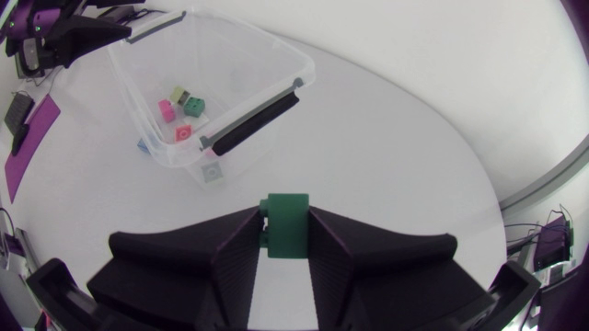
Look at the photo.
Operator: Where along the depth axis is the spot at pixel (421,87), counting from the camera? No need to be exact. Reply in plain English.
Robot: Around 51 centimeters.
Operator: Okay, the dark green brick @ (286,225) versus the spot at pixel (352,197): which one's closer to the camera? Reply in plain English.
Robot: The dark green brick @ (286,225) is closest.
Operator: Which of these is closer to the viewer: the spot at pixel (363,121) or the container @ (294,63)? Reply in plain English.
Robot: The container @ (294,63) is the nearer one.
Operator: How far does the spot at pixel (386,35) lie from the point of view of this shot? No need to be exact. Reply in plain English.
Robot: Roughly 44 centimeters.
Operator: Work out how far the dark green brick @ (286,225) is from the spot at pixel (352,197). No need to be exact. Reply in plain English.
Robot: approx 27 centimeters
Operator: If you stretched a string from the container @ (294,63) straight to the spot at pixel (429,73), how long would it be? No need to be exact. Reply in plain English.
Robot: Approximately 47 centimeters.
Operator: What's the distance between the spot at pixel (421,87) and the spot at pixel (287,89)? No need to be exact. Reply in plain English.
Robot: 52 centimeters
